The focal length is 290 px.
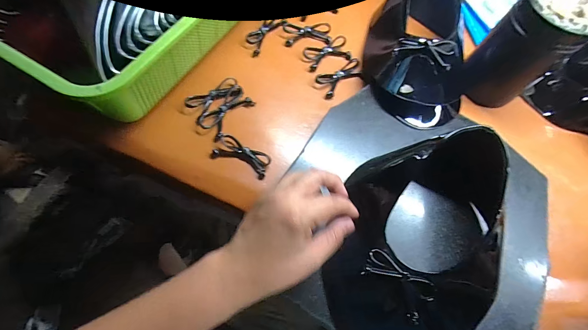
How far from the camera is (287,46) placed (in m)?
0.457

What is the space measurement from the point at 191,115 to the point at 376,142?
24.7cm

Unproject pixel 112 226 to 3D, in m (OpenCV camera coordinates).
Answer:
(-0.566, 0.193, 0.915)

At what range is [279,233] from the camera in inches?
9.48

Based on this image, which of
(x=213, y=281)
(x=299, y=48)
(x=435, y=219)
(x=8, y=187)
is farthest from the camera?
(x=8, y=187)

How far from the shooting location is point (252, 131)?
0.392 metres

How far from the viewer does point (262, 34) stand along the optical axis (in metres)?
0.454

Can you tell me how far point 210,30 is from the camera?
0.377 m

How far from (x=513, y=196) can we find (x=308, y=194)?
284mm

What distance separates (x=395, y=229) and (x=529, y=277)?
0.153 metres

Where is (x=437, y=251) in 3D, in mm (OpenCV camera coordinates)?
(163, 99, 334)

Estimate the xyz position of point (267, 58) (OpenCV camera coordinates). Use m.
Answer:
(-0.041, -0.161, 0.445)

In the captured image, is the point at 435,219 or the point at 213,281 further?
the point at 435,219

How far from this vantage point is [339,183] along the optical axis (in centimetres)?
28.8

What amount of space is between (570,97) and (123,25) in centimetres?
63.7

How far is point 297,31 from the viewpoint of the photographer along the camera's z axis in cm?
46.3

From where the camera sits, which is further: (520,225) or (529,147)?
(529,147)

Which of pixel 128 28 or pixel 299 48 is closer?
pixel 128 28

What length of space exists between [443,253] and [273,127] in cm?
25.7

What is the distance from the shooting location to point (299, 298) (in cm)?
30.3

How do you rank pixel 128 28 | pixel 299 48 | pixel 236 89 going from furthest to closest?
pixel 299 48
pixel 236 89
pixel 128 28

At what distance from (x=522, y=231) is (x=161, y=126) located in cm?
46.5

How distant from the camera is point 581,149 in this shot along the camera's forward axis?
1.396 feet
